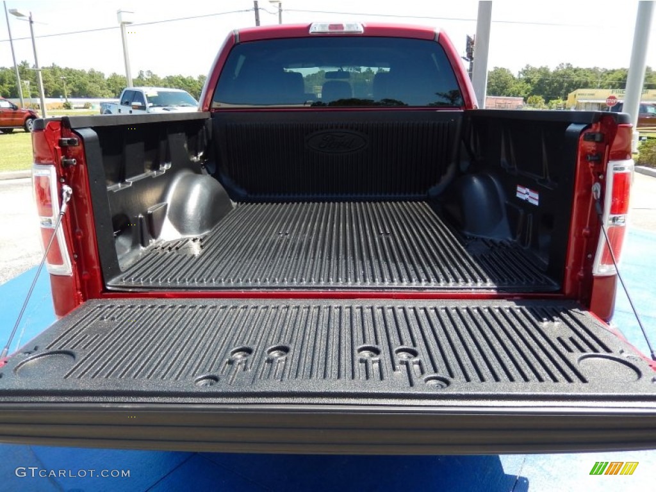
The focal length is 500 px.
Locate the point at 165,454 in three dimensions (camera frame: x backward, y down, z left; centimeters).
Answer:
(-257, 108, 84)

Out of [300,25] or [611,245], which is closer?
[611,245]

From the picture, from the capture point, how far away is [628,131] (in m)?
1.82

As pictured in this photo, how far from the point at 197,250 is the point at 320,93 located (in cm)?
175

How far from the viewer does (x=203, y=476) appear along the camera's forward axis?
2395 mm

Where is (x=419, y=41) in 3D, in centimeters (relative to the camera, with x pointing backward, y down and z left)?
(-367, -151, -67)

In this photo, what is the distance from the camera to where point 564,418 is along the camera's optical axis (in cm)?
140

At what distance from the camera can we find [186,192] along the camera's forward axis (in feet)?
10.1

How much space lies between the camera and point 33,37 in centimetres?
2680

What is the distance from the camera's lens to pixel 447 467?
2.43 meters

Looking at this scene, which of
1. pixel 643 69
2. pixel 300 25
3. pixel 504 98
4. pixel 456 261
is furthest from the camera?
pixel 504 98

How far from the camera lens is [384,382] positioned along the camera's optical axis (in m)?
1.53

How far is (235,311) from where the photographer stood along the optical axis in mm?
2090

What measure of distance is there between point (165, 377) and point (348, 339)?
0.64 metres

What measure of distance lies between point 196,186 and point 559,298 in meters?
2.18

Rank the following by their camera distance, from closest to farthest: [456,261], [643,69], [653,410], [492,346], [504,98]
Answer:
[653,410] < [492,346] < [456,261] < [643,69] < [504,98]

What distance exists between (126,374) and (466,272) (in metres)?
1.54

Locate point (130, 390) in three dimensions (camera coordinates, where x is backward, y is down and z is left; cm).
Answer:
(-151, 44, 60)

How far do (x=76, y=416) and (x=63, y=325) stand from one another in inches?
23.5

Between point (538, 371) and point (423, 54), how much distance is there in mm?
2804

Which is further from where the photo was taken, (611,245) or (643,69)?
(643,69)

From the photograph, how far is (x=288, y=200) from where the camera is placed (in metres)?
3.84

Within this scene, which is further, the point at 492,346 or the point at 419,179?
the point at 419,179
